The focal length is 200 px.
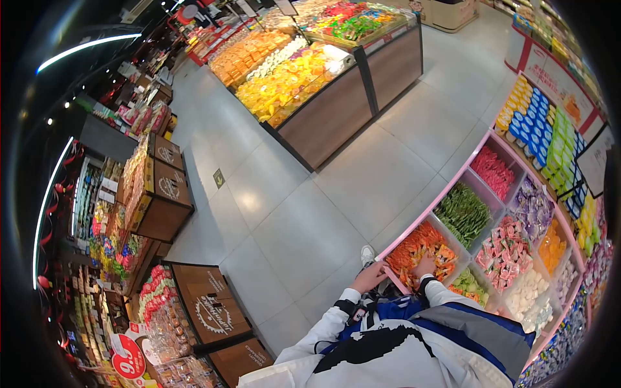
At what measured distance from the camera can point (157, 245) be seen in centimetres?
212.5

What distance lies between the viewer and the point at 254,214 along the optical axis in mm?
1947

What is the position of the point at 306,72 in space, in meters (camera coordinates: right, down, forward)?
(-0.072, -0.827, 1.165)

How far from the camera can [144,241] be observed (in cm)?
191.1

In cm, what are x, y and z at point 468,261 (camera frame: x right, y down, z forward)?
(54.1, 24.0, 53.0)

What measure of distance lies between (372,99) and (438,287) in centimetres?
144.6

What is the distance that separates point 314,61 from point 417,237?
50.84 inches

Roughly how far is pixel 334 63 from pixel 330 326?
133.5cm

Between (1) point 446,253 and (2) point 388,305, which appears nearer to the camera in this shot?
(2) point 388,305

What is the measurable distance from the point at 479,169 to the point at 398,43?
115.3 centimetres

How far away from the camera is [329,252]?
1.498m

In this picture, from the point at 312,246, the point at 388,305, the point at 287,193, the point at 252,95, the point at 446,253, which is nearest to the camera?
the point at 388,305

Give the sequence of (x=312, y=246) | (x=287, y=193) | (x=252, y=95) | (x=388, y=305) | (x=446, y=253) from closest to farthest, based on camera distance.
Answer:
(x=388, y=305) → (x=446, y=253) → (x=252, y=95) → (x=312, y=246) → (x=287, y=193)

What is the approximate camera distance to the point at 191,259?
2065mm

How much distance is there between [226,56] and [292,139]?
1.393 meters

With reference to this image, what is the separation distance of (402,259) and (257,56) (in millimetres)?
1839

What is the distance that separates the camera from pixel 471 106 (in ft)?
4.380

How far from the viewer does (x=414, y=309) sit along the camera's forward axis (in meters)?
0.407

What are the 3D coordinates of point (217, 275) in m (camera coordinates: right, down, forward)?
(-0.975, 0.786, 1.644)

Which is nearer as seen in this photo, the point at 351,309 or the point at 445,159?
the point at 351,309

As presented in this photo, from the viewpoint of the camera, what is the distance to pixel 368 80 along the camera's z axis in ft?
4.081

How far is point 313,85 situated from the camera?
1113 mm

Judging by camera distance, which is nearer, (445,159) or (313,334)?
(313,334)
